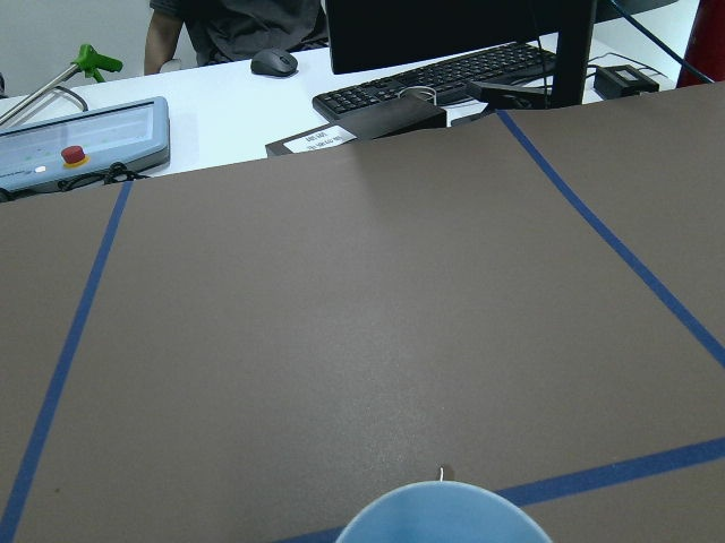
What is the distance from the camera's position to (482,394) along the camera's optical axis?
297mm

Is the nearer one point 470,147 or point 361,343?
point 361,343

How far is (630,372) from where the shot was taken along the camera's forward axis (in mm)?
299

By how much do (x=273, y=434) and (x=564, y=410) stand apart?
160 millimetres

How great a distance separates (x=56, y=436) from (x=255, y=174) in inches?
11.82

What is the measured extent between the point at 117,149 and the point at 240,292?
503mm

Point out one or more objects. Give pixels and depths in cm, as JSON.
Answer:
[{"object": "control tablet", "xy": [78, 137], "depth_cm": 81.6}, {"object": "keyboard", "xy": [442, 76], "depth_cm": 90.5}]

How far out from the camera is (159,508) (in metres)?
0.263

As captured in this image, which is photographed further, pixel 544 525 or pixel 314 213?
pixel 314 213

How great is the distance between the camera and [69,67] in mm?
1100

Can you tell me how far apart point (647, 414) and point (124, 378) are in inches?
12.12

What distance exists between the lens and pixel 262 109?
91.0 centimetres

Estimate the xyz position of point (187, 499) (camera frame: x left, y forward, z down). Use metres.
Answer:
(0.089, 0.265, 0.117)

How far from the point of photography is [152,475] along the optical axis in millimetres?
277

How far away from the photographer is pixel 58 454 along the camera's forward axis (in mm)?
293

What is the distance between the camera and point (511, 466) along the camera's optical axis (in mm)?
263

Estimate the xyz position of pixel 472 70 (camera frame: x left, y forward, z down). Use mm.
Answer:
(-192, 909, -347)

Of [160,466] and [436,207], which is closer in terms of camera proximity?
[160,466]
